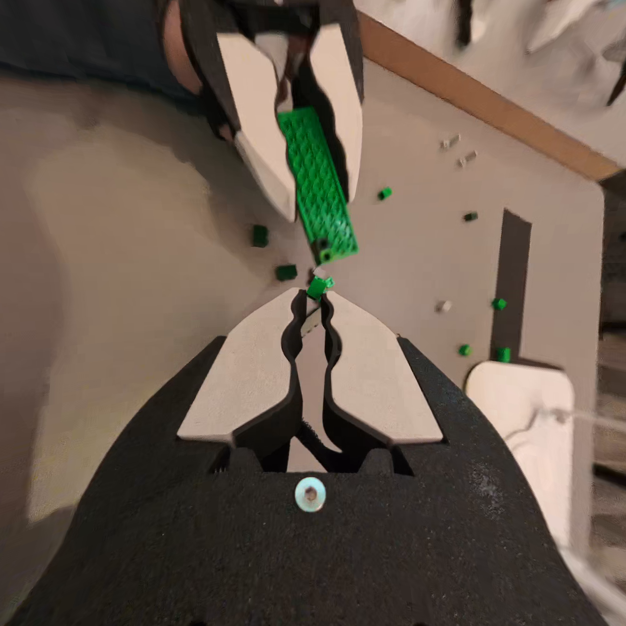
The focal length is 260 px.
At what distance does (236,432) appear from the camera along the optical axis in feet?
0.209

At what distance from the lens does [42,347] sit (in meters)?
0.177

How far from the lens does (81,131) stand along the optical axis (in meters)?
0.192

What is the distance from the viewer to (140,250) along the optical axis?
19.9 cm

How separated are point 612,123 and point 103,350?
0.635 metres

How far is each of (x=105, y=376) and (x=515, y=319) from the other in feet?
1.347

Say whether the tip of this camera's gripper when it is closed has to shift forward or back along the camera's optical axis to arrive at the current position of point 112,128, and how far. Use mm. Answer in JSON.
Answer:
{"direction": "forward", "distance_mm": 55}

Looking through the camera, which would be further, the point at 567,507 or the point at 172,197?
the point at 567,507

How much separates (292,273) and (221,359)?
0.149 metres

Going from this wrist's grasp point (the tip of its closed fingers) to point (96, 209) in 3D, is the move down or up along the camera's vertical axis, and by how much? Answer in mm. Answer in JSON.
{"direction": "up", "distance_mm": 66}

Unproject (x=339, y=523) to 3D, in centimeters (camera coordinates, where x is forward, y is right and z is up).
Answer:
(4.6, 0.5, -3.7)

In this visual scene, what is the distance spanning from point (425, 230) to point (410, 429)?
26.4 centimetres

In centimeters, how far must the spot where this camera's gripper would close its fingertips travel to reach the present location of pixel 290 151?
9.6

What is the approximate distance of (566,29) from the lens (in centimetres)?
33.3

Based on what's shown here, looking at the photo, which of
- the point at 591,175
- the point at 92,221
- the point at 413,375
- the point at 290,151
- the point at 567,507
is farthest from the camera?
the point at 591,175

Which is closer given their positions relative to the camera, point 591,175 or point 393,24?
point 393,24

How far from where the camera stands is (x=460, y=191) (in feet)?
0.985

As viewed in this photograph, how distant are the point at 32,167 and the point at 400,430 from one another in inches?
10.95

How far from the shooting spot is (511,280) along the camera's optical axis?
0.315 meters

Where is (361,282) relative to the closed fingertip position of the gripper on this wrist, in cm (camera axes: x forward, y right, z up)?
(11.1, 4.7, 2.0)

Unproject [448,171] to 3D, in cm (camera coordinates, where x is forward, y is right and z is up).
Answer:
(29.6, 15.3, 15.9)

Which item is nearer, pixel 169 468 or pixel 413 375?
pixel 169 468

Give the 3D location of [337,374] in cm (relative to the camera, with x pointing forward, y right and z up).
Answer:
(8.0, 0.7, -1.9)

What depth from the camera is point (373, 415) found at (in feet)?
0.223

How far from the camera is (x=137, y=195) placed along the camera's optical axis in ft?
0.658

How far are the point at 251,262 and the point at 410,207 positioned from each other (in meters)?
0.178

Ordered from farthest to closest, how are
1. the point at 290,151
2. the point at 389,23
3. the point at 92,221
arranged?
1. the point at 389,23
2. the point at 92,221
3. the point at 290,151
